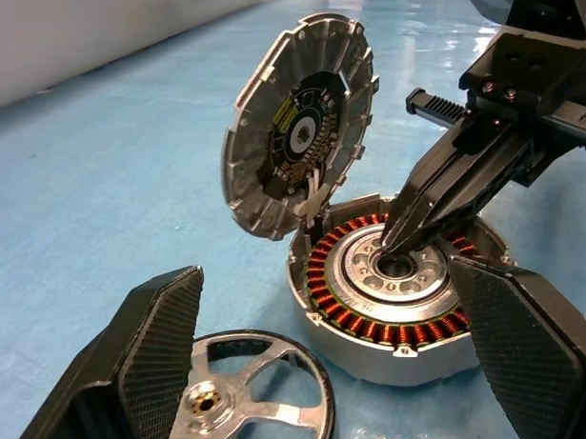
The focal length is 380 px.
If I'm looking through this camera, how far away is the surface at 30,181 (centimeters)? Answer in a sentence.

From the lens, the surface at 30,181 is about 30.1 centimeters away.

Check whether the surface at 423,58 lies at a greater depth than the lid at pixel 299,125.

yes

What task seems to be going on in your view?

Assembling or disassembling a motor unit

Tell me how far it is between the surface at 315,28 and the surface at 288,139. Answer in centimeters. Answer in a sentence.

The real-world distance between the surface at 315,28 and the surface at 288,139 is approximately 4.0 centimeters.

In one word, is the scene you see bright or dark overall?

Bright

What's the z-distance of the surface at 315,28 from the camera (centimeters)? Answer in a sentence.

From where the picture was taken, the surface at 315,28 is about 12.0 centimeters away.

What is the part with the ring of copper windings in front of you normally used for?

It is normally used to produce rotation as part of an electric motor.

